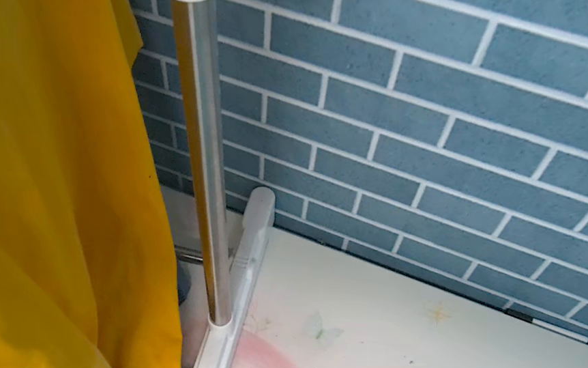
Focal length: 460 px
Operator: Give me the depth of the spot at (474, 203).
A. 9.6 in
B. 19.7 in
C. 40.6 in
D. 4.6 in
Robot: B
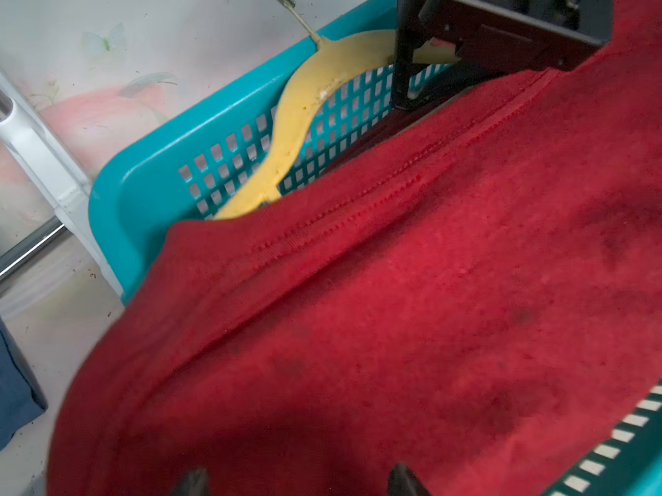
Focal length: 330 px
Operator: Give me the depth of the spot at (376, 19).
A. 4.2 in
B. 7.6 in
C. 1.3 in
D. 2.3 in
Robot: B
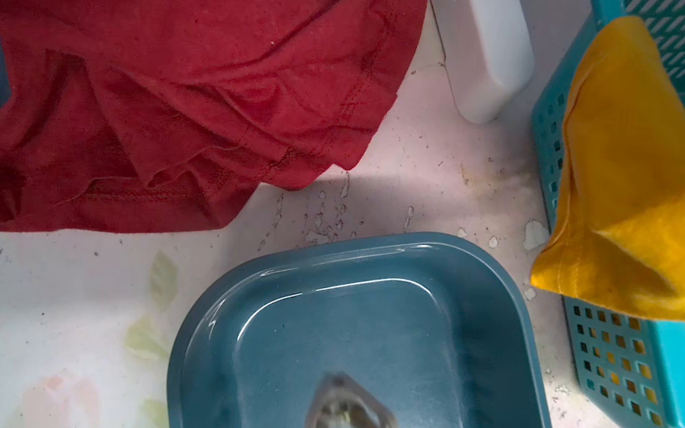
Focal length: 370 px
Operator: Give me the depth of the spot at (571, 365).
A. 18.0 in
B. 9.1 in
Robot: B
